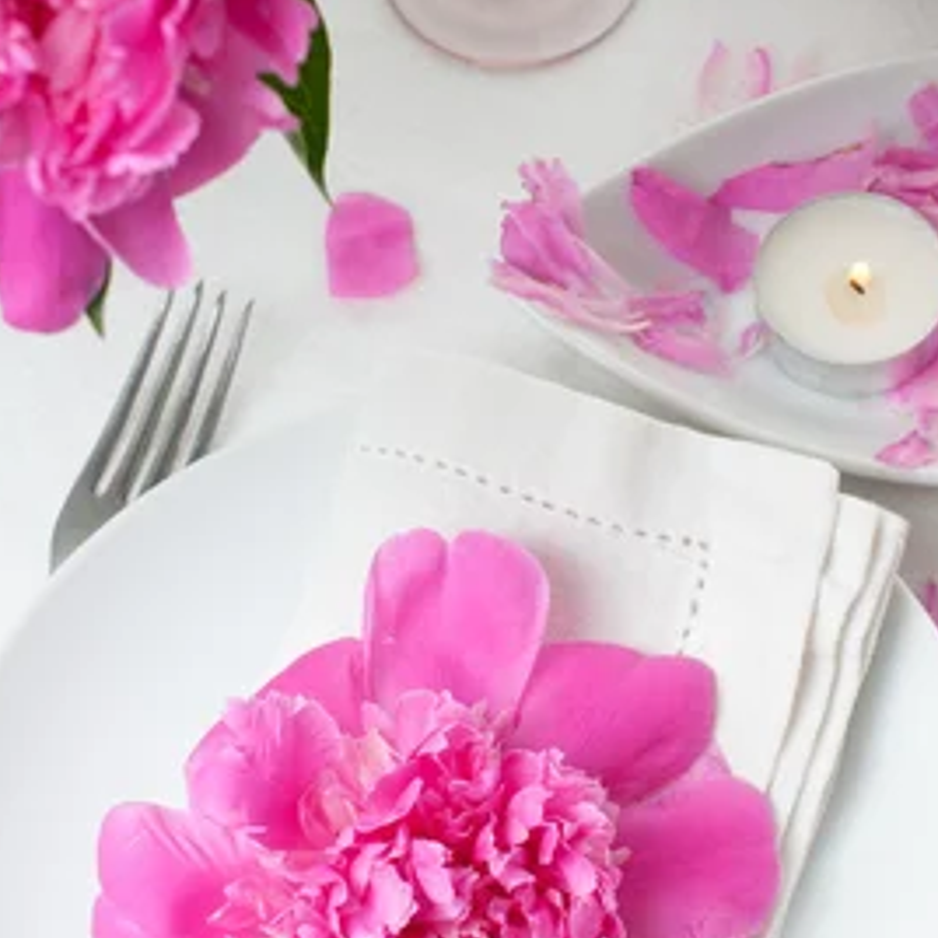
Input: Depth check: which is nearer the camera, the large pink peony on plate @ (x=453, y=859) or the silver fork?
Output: Should be the large pink peony on plate.
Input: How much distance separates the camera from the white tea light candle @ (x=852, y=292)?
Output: The white tea light candle @ (x=852, y=292) sits about 756 mm away.
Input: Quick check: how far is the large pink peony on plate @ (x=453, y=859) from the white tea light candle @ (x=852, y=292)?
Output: Estimated: 173 mm.
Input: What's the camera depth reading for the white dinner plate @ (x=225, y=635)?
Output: Somewhere near 730 mm.
